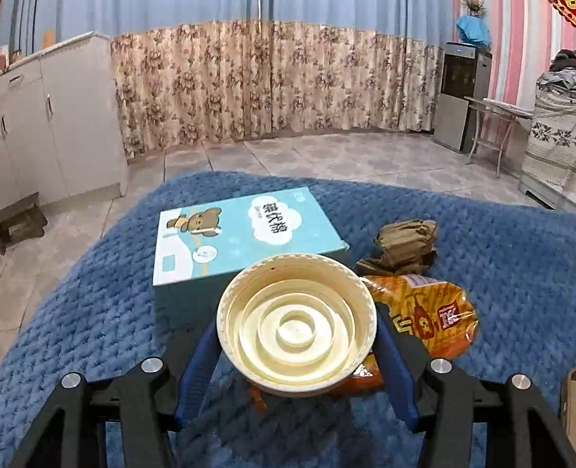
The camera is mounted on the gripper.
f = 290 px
**Question:** Estimate the true distance between the cream lid @ 296,330 and the spot at 200,62. A rough figure will do.
**Answer:** 2.1m.

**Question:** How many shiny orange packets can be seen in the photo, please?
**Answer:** There is one shiny orange packet in the photo.

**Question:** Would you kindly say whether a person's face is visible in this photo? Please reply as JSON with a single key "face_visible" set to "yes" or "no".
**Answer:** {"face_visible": "no"}

**Question:** If you measured from the camera, would the spot at 492,93 or the spot at 496,101 be closer?
**Answer:** The spot at 496,101.

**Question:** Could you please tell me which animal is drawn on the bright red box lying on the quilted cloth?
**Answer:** The box is actually light blue, and the animal drawn on it looks like a brown bear.

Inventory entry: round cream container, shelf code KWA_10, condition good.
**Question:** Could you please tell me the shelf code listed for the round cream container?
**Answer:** The shelf code listed for the round cream container is KWA_10.

